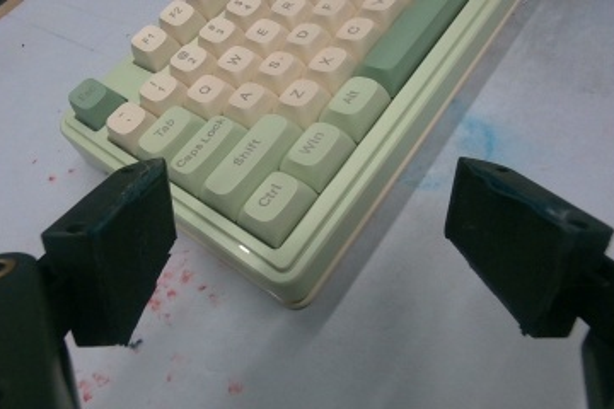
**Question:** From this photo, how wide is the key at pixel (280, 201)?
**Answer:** Roughly 1.7 cm.

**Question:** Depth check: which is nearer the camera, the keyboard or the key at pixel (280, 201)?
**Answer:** The key.

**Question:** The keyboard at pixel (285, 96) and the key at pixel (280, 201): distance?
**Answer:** Roughly 4.5 cm.

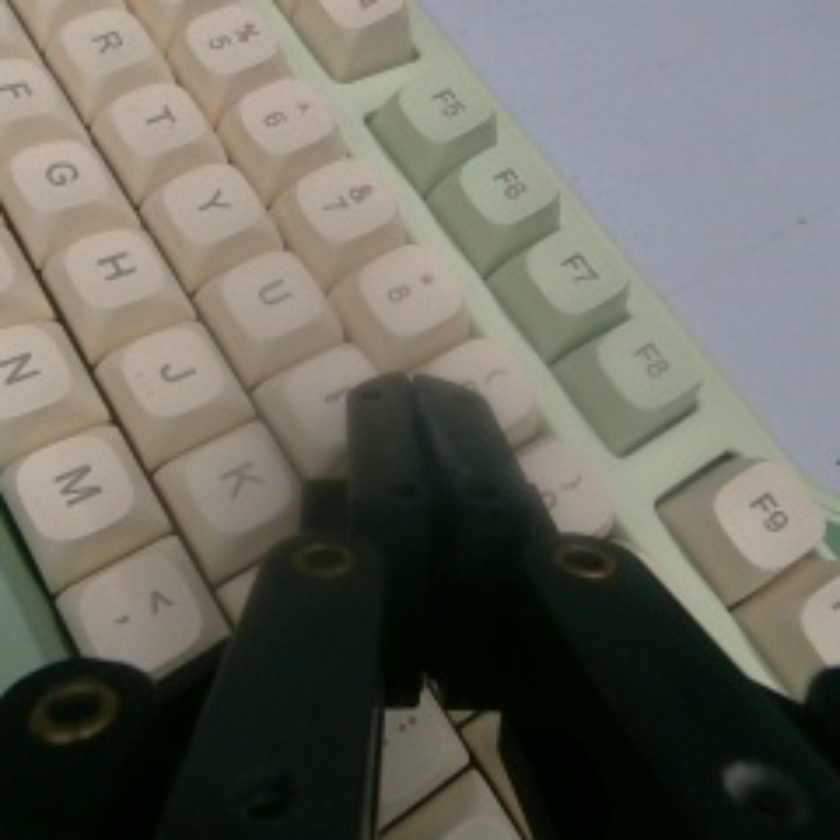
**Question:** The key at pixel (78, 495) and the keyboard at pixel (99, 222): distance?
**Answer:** Roughly 4.4 cm.

